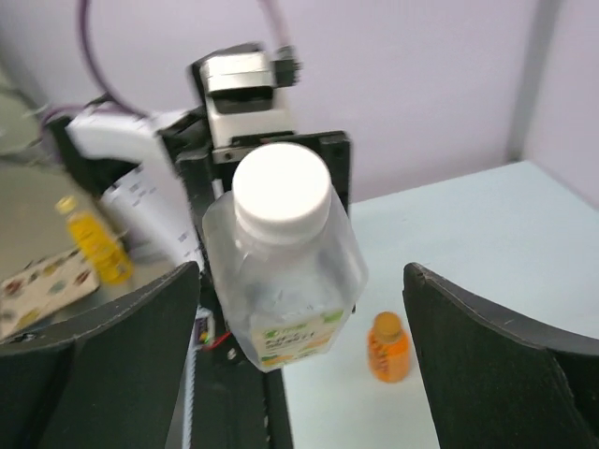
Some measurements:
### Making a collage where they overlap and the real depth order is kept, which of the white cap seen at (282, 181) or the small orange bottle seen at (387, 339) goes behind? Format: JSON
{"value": "the small orange bottle"}

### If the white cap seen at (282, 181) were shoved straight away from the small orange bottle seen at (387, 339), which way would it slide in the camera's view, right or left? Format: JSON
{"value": "left"}

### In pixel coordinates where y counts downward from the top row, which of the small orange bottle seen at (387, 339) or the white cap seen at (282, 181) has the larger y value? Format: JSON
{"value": "the small orange bottle"}

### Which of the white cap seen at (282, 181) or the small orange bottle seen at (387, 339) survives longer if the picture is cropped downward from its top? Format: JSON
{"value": "the small orange bottle"}

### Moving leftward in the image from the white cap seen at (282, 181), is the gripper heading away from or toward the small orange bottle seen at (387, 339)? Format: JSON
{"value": "away from"}

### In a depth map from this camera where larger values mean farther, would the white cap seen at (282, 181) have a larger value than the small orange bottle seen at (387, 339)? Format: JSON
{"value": "no"}

